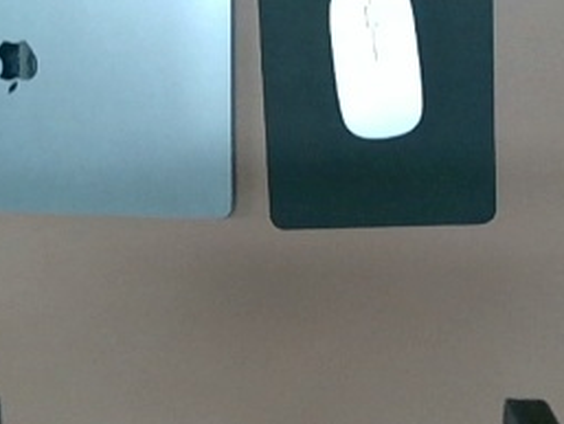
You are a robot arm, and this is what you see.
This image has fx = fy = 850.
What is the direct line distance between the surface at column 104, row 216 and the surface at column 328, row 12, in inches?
approximately 8.7 in
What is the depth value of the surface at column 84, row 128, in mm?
approximately 610 mm
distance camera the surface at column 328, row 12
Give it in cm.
approximately 58.2 cm
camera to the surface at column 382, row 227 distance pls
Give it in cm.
approximately 62.2 cm
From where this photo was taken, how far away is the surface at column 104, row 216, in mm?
approximately 636 mm
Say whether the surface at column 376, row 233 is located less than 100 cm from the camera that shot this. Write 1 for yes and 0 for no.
1
